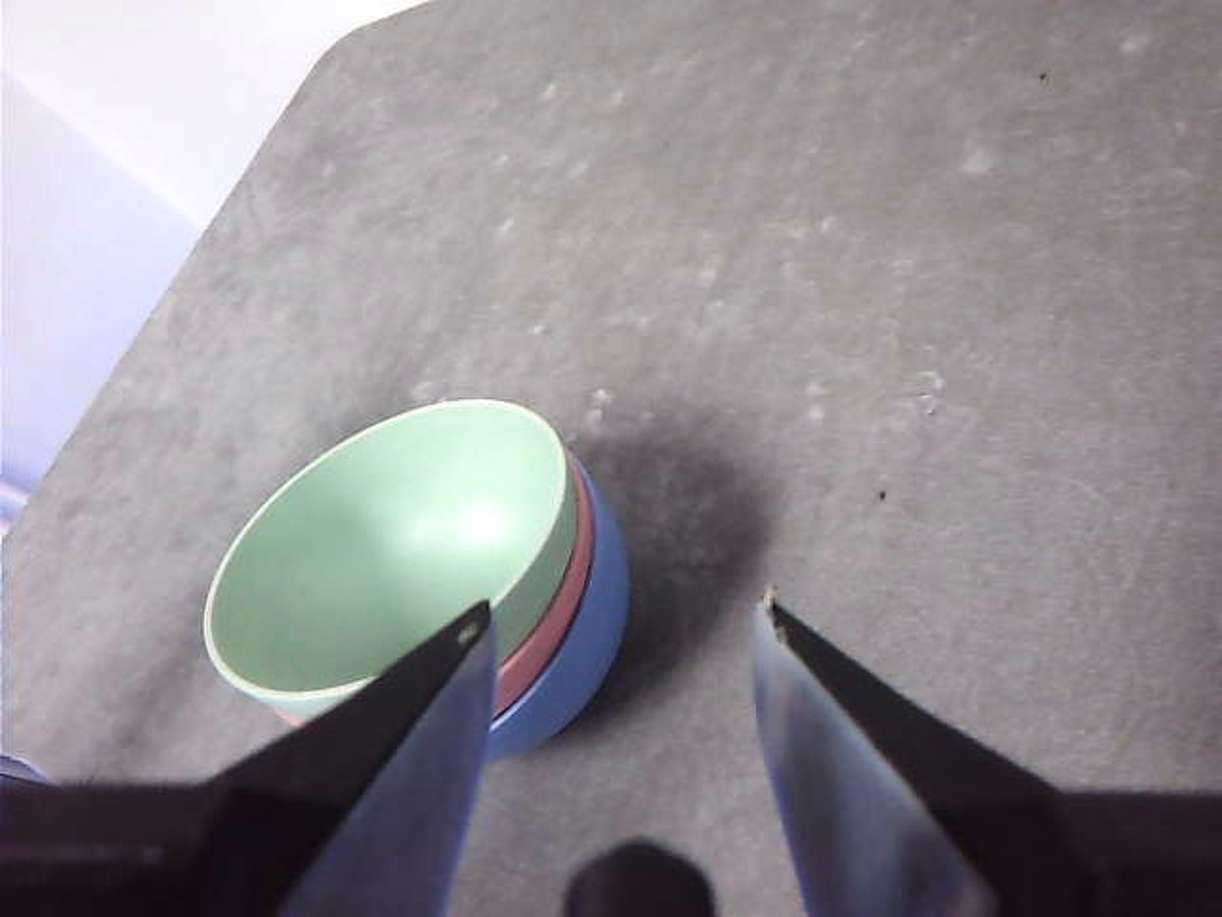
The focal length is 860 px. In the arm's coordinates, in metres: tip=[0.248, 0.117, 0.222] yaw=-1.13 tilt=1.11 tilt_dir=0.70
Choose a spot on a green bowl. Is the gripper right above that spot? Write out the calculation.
Green bowl: pixel (392, 545)
Spot straight below the gripper: (919, 905)
Gap right in the image ≈ -0.194 m
Gap up in the image ≈ 0.153 m
Image right, in the arm's axes = (cos(yaw), sin(yaw)) = (cos(-1.13), sin(-1.13)) = (0.427, -0.904)
Image up, in the arm's axes = (-sin(yaw), cos(yaw)) = (0.904, 0.427)
Move = gap right × image right + gap up × image up = -0.194 × (0.427, -0.904) + 0.153 × (0.904, 0.427) = (0.055, 0.241) m
New position = tip + move = (0.248, 0.117) + (0.055, 0.241) = (0.303, 0.358) m
Distance to move = √(0.055² + 0.241²) = 0.247 m
Lined up (within 0.02 m)? 0.247 ≥ 0.02, so no
